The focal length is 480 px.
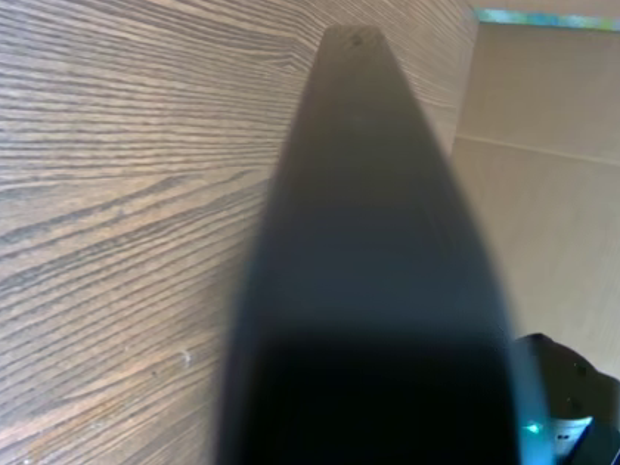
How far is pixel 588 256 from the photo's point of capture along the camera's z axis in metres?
0.85

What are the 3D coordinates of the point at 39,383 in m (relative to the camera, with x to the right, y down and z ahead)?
(-0.140, 0.078, 0.247)

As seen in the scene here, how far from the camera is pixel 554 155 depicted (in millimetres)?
858

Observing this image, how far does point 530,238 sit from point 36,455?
864mm

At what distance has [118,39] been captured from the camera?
0.24 meters

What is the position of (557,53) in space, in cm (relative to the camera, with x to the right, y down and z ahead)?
(43.1, -31.1, 83.2)

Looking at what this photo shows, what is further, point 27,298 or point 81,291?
point 81,291

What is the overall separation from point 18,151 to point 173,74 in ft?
0.33

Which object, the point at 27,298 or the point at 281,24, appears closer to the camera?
the point at 27,298

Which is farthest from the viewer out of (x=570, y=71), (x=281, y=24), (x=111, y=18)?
(x=570, y=71)

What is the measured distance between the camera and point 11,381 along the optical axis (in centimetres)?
23.2

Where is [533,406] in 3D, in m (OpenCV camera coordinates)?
(0.118, 0.092, 0.248)

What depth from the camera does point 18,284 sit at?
225 millimetres

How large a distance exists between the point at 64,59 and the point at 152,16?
0.06 meters

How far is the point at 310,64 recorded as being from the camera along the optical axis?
1.333 ft

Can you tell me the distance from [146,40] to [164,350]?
7.75 inches

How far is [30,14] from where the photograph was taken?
0.20m

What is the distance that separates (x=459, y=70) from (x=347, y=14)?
1.536 feet

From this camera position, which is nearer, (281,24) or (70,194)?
(70,194)

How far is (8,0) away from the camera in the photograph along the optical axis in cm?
19.3

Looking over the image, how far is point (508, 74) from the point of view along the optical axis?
2.869ft

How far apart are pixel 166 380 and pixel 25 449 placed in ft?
0.33

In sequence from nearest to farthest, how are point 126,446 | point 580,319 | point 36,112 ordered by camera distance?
point 36,112 → point 126,446 → point 580,319
